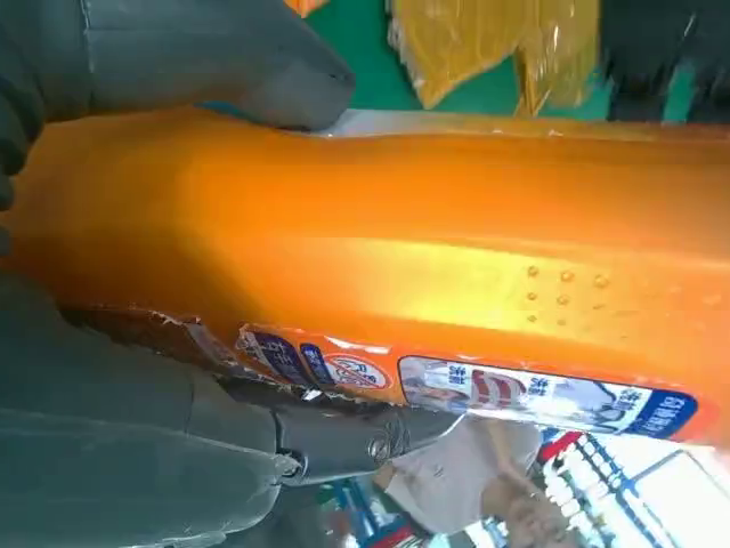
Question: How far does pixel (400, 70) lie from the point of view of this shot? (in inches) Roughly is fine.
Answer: About 18in

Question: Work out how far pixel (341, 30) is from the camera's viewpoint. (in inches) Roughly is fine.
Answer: About 16in

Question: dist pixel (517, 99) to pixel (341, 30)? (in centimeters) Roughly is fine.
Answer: About 25cm

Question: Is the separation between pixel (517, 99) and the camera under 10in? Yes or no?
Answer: No

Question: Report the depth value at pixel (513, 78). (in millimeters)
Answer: About 539mm

